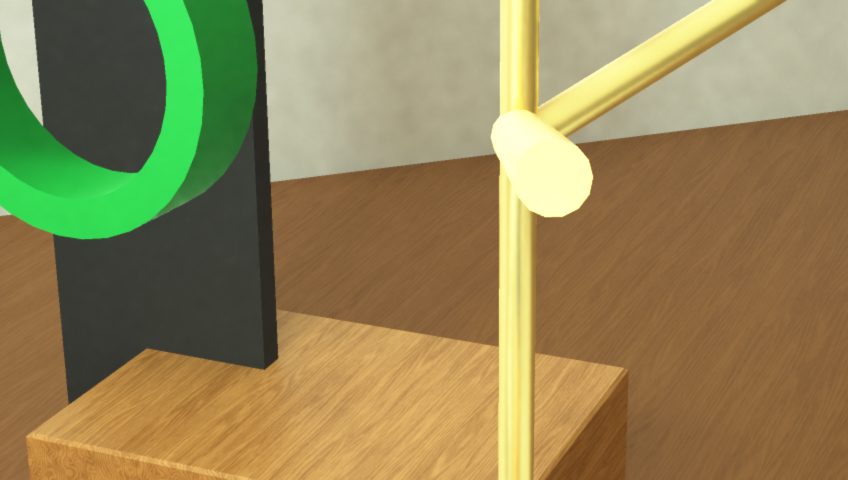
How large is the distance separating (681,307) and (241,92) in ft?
7.783

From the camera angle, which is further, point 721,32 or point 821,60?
point 821,60

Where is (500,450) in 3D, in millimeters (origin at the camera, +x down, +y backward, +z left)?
(50, -430, -18)

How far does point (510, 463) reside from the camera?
0.429 metres

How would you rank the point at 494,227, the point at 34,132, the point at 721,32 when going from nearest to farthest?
1. the point at 721,32
2. the point at 34,132
3. the point at 494,227

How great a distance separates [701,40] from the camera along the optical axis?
41.5 centimetres

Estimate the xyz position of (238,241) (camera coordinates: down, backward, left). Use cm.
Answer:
(0.2, -195.1, 20.1)

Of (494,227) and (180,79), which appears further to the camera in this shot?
(494,227)

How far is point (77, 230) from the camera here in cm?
48.3

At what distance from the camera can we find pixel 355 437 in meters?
1.842

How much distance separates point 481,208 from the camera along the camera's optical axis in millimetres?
3215

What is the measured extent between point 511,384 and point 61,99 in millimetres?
1629

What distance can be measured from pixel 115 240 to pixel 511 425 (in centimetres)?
163.6

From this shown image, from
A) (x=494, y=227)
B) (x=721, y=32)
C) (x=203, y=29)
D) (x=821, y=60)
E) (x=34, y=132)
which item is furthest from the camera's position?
(x=821, y=60)

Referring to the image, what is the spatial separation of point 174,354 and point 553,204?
1.784m

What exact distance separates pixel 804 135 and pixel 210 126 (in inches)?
127.73

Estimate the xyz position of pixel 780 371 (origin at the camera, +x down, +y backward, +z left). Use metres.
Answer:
(0.188, -2.569, -0.509)

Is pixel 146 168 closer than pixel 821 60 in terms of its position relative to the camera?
Yes

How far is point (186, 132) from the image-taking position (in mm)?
454

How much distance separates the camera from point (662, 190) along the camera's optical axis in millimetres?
3294

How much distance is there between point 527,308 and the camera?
1.360 ft

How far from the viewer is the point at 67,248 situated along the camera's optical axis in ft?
6.728
